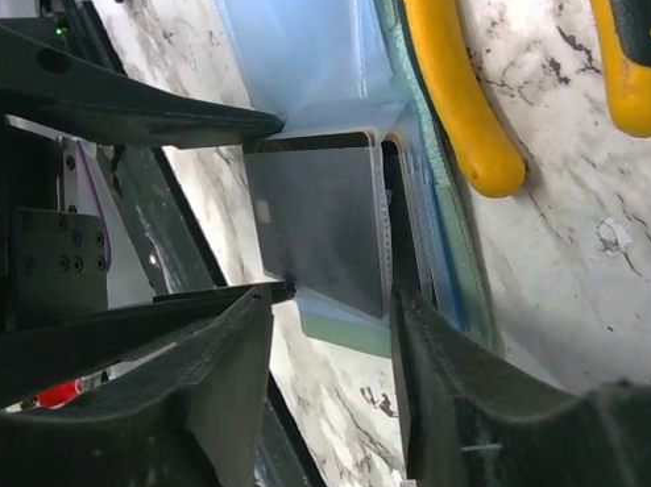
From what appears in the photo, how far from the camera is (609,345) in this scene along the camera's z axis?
0.389 feet

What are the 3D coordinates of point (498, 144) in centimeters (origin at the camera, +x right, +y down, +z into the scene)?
(4.0, -2.3, 11.7)

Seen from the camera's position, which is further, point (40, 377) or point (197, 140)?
point (197, 140)

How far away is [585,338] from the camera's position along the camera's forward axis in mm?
123

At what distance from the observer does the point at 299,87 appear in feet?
0.599

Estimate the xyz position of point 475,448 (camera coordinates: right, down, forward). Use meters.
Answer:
(0.015, 0.021, 0.052)

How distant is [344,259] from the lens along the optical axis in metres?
0.166

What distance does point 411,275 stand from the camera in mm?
150

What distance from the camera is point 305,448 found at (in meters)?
0.293

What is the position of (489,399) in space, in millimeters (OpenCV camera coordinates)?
(22, 21, 70)

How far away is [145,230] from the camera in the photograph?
1.342 ft

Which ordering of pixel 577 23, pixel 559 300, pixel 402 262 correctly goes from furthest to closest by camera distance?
pixel 402 262, pixel 559 300, pixel 577 23

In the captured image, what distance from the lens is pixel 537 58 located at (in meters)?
0.113

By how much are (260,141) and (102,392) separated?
0.130 m

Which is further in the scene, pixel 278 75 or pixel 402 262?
pixel 278 75

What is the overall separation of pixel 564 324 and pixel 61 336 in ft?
0.452

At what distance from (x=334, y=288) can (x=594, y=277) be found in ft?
0.282

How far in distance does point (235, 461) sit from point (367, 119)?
9.8 centimetres

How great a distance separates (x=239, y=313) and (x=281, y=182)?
76 mm

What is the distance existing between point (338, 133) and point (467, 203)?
0.140 ft

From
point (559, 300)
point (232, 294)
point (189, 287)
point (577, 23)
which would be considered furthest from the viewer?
point (189, 287)

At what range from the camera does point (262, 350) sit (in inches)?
5.29

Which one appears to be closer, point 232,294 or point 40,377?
point 40,377
